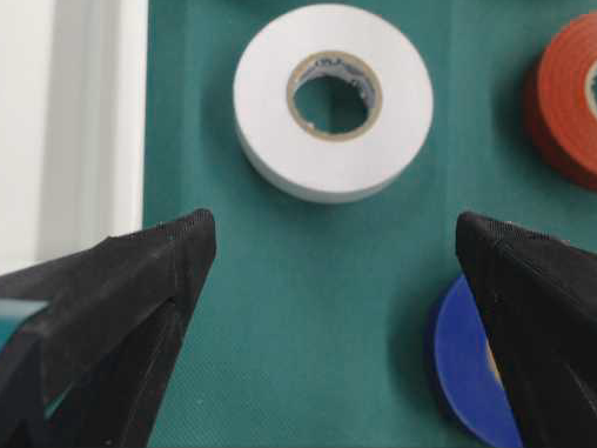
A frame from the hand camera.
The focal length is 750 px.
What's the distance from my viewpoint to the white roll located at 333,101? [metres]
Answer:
0.299 metres
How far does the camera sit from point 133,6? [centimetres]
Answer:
25.1 centimetres
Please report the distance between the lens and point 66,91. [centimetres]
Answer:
28.8 centimetres
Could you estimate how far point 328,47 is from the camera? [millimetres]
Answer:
284 millimetres
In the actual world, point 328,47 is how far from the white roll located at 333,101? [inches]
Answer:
0.9 inches
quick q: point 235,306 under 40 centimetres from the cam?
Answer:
yes
